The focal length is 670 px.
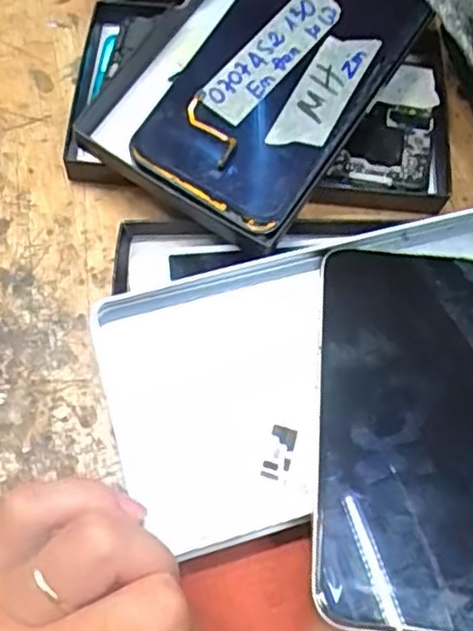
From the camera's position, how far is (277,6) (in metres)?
0.305

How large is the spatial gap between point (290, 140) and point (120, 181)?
8.1 cm

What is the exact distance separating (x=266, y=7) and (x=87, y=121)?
0.320ft

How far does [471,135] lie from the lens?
1.110 feet

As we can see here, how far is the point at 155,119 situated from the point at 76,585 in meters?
0.190

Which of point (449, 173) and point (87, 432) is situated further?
point (449, 173)

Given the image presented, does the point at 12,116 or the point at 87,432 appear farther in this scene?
the point at 12,116

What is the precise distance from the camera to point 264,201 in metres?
0.284

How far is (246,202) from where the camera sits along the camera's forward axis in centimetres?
28.4

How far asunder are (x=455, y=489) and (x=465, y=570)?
2.5 cm

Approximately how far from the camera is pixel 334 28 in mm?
304

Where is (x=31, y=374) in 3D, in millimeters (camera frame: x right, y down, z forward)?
(-86, 24, 280)

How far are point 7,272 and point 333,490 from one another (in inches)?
6.65

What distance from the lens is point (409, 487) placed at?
22.9 cm

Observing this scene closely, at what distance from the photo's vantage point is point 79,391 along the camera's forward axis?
279 mm

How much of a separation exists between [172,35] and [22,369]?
0.168 meters

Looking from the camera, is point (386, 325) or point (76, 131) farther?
point (76, 131)

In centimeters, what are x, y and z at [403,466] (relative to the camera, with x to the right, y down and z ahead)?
(5.7, 5.1, 23.3)

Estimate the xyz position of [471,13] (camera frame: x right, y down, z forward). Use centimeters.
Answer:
(10.0, -12.9, 28.7)

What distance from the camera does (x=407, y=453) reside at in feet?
0.772

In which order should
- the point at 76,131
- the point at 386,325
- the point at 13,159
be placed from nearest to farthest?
1. the point at 386,325
2. the point at 76,131
3. the point at 13,159

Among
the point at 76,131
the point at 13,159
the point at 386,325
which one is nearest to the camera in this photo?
the point at 386,325

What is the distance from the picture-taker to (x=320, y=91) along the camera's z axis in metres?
0.298
